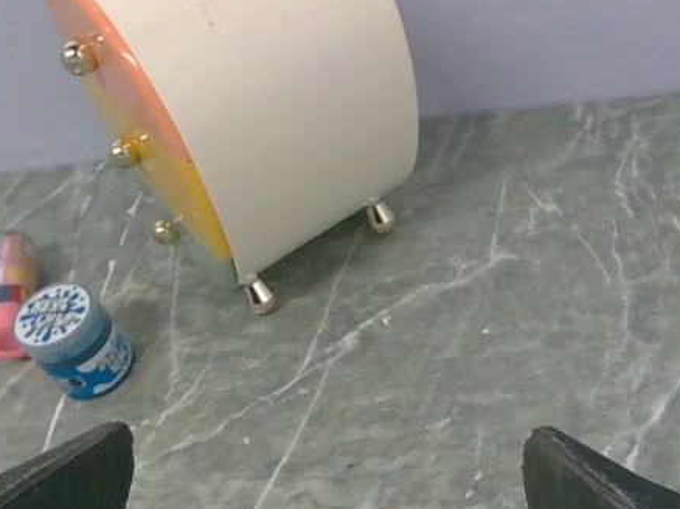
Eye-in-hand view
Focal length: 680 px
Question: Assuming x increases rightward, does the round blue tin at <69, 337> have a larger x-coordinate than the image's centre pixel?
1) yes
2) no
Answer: 2

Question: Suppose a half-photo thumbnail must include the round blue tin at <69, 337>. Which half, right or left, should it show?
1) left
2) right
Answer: 1

